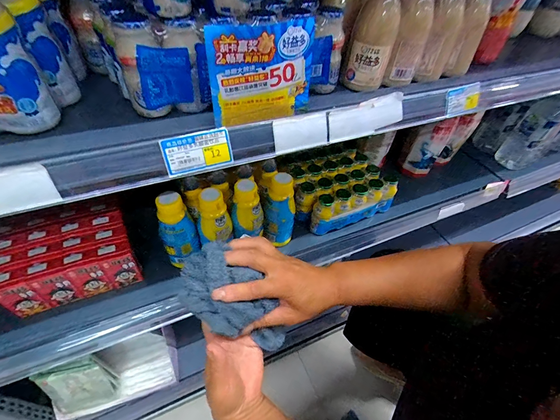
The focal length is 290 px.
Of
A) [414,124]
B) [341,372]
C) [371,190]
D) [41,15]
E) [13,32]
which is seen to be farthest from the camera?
[341,372]

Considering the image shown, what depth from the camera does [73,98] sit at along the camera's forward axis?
0.330 meters

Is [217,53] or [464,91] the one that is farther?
[464,91]

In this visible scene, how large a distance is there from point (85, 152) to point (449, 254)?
18.37 inches

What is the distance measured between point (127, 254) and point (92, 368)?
0.264 m

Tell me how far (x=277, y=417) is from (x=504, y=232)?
1299 millimetres

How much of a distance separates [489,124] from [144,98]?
0.921 m

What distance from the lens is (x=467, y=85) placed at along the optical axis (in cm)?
43.7

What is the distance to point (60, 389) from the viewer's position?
569mm

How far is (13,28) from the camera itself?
0.243 metres

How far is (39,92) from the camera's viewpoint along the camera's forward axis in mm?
272

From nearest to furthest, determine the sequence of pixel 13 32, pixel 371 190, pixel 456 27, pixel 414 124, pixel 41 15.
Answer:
1. pixel 13 32
2. pixel 41 15
3. pixel 414 124
4. pixel 456 27
5. pixel 371 190

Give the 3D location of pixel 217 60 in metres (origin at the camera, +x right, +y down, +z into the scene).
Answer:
(-0.059, -0.141, 0.270)

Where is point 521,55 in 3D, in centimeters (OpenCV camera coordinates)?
(55.3, -35.5, 65.5)

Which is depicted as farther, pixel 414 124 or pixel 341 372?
pixel 341 372

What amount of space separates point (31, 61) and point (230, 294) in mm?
292

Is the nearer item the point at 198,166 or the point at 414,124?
the point at 198,166

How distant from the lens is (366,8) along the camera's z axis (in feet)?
1.181

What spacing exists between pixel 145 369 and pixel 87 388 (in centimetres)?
13.6

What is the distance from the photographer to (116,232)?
1.658 feet

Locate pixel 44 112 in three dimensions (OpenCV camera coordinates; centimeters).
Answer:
(-23.1, -9.6, 28.0)

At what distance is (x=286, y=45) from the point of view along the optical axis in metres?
0.281

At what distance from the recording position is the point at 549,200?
114.8 cm
